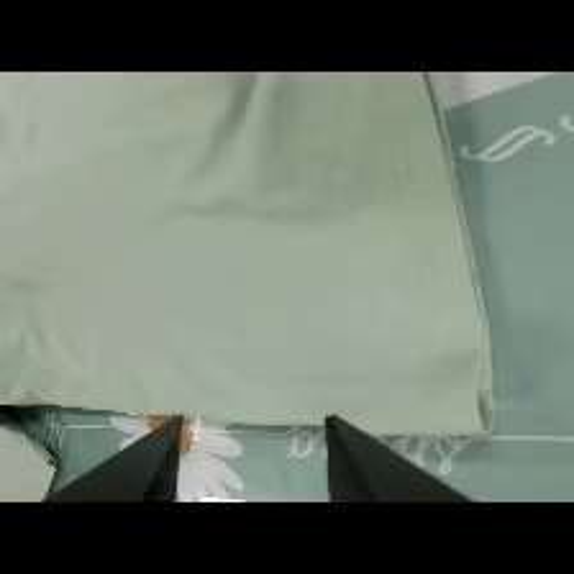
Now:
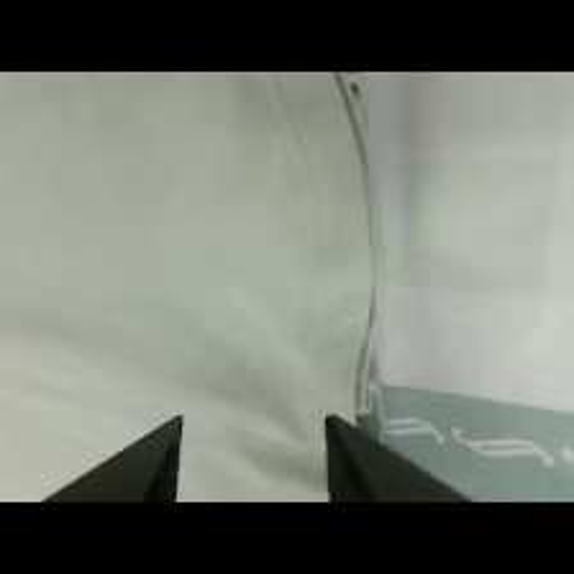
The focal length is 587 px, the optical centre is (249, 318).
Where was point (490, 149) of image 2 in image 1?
out of view
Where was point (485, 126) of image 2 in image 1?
out of view
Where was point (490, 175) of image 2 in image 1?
out of view
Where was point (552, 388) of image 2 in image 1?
out of view
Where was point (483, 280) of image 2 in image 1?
out of view
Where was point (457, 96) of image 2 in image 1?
out of view
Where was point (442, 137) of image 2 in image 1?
out of view
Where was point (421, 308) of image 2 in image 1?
out of view
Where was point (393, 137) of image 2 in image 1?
out of view
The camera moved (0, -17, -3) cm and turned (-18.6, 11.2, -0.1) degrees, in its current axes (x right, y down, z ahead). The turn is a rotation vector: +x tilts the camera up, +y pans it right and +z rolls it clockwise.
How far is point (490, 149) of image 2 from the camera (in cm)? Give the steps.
In image 1: out of view, so can't triangulate
Depth by eye ≈ 16.2 cm
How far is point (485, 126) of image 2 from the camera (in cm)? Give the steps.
In image 1: out of view, so can't triangulate
Depth by eye ≈ 16.0 cm
